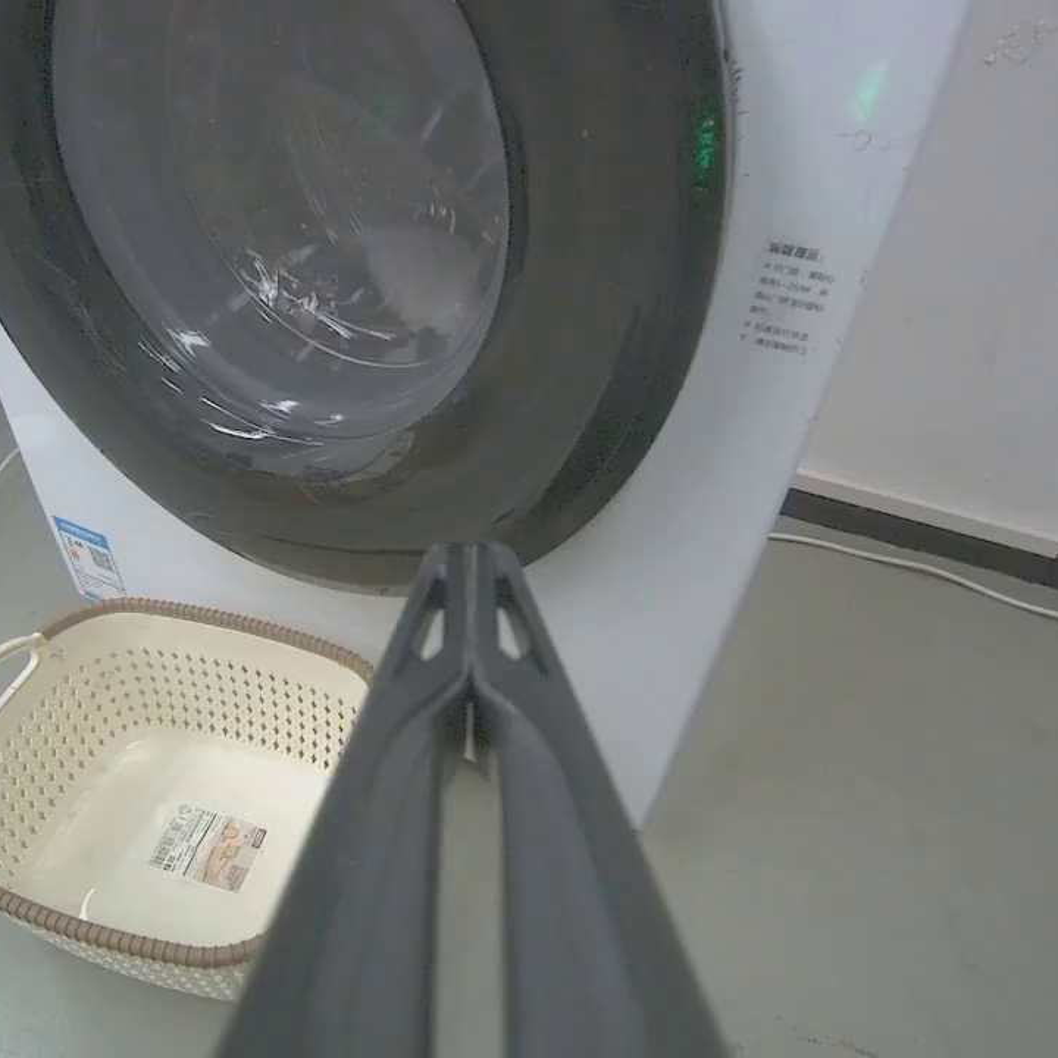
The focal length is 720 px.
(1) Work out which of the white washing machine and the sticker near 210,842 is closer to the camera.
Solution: The white washing machine.
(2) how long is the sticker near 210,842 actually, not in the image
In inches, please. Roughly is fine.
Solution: 3 inches.
